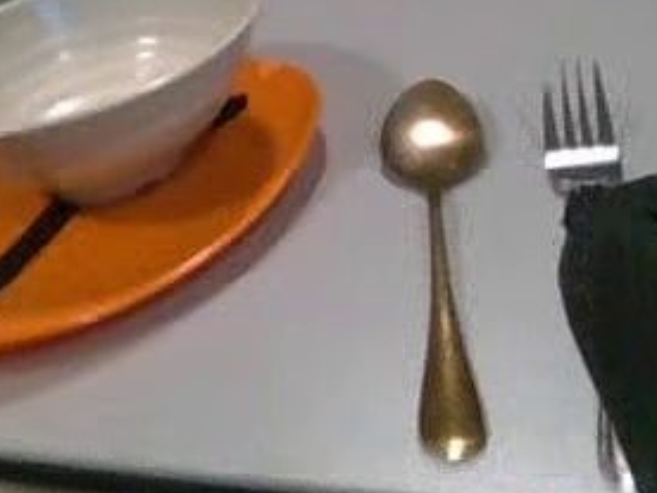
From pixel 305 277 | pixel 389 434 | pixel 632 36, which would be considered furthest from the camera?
pixel 632 36

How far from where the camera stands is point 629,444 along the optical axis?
97mm

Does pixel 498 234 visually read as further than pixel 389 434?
Yes

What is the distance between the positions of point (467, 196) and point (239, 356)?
0.368 ft

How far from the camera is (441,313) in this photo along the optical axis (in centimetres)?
33.1

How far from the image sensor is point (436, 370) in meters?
0.31

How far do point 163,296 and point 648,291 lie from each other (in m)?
0.29

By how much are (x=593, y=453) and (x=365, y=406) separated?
0.215 ft

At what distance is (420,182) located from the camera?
1.281ft

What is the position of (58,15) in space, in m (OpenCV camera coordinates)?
(-0.134, -0.115, 0.463)

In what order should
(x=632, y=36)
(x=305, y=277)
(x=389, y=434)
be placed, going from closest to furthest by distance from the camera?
1. (x=389, y=434)
2. (x=305, y=277)
3. (x=632, y=36)

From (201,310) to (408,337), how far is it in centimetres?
7.7

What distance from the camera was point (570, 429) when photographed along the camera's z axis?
29.0 centimetres

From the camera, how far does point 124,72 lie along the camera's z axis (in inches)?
17.94

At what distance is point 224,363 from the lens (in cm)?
33.2

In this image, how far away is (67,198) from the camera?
0.41 meters

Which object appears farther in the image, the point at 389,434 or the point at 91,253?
the point at 91,253

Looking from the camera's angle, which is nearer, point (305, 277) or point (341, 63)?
point (305, 277)

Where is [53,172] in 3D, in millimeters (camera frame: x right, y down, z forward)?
(-109, -29, 373)

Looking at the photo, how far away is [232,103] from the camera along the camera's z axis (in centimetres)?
45.5

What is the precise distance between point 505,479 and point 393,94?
0.23 metres

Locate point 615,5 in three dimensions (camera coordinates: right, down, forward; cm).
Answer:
(14.0, -11.9, 49.2)

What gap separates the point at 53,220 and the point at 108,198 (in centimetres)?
2.6
